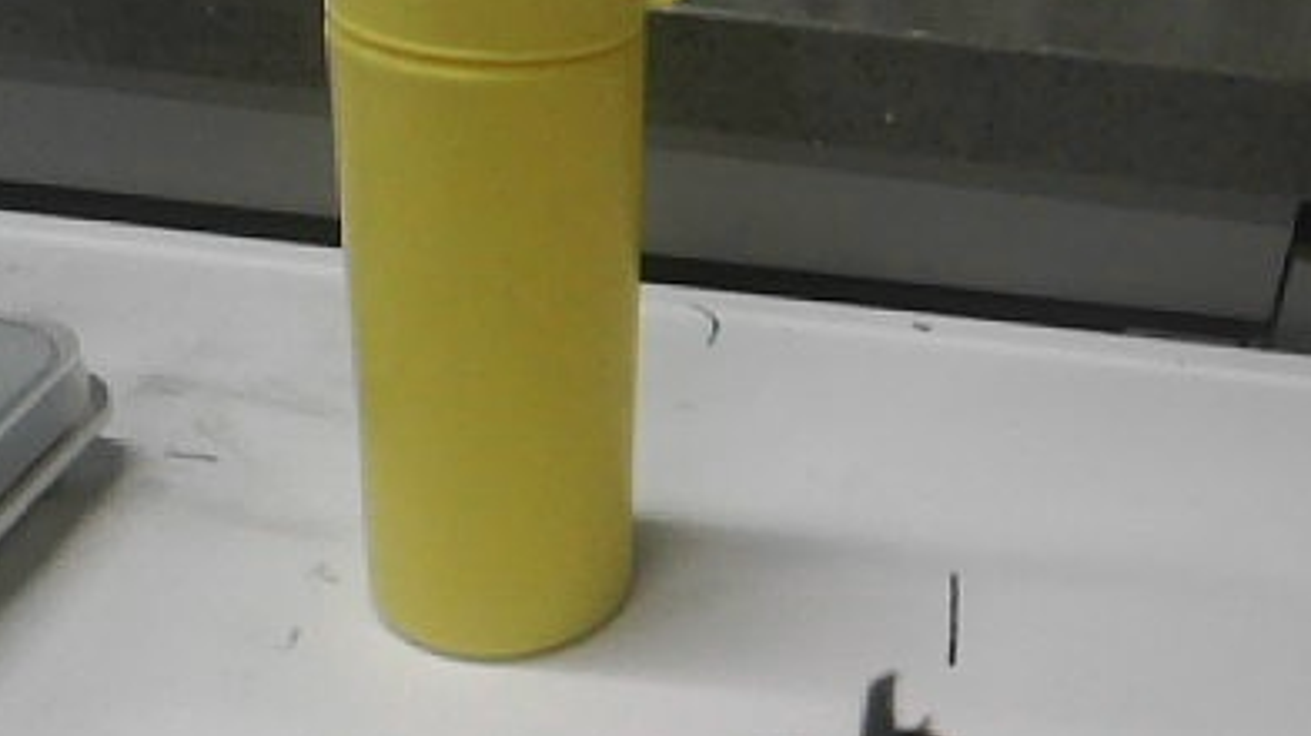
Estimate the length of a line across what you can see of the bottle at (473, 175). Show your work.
Physical span ~ 6.3 cm
Edges: (339, 180), (643, 170)
Span in the image = sqrt((643 - 339)**2 + (180 - 170)**2) = 304 px
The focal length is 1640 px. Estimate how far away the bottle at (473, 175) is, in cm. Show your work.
Depth = focal length * physical span / span in the image = 1640 * 6.3 / 304 = 34.0 cm
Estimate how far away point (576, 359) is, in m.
0.362
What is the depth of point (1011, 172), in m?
0.530
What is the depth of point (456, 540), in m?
0.374
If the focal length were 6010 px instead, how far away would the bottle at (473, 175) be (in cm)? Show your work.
Depth = focal length * physical span / span in the image = 6010 * 6.3 / 304 = 124.5 cm
